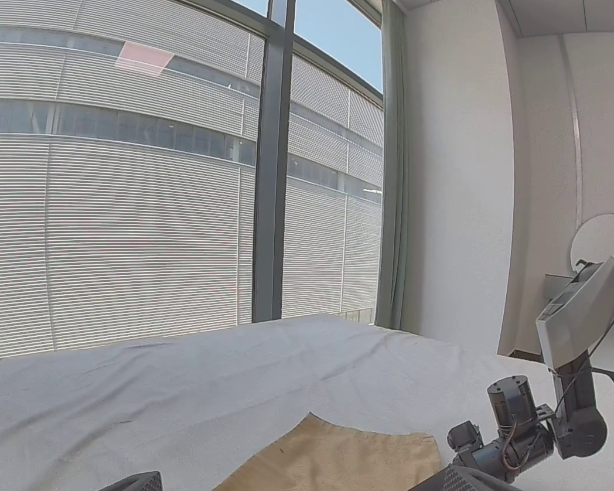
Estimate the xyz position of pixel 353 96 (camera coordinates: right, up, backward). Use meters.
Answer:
(0.343, 1.123, -2.238)

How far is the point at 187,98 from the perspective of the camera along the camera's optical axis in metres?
1.375

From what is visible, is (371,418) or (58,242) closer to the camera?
(371,418)

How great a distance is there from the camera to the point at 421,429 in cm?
48.8

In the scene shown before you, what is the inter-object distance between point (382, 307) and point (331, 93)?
1531 mm

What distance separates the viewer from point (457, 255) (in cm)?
198.1

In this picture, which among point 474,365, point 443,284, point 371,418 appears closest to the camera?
point 371,418

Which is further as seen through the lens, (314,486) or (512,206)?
(512,206)

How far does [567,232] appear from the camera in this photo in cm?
204.0

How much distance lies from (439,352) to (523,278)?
1656 mm

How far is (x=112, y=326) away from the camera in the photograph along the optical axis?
3.482ft

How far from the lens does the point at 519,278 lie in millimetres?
2011

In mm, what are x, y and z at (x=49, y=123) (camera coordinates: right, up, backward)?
(-951, 521, -935)

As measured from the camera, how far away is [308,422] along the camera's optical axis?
0.484 meters

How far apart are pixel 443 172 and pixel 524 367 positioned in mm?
1548

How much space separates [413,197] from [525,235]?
3.120ft

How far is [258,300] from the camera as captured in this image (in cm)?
159.3

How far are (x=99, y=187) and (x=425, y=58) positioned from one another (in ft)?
7.923

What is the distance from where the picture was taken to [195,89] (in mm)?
1407

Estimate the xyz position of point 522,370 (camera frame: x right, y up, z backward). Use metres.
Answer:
(0.738, -0.378, -0.837)

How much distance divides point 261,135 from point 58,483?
1668mm

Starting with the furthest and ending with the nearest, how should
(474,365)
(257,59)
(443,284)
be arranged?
1. (443,284)
2. (257,59)
3. (474,365)

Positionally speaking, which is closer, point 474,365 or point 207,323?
point 474,365
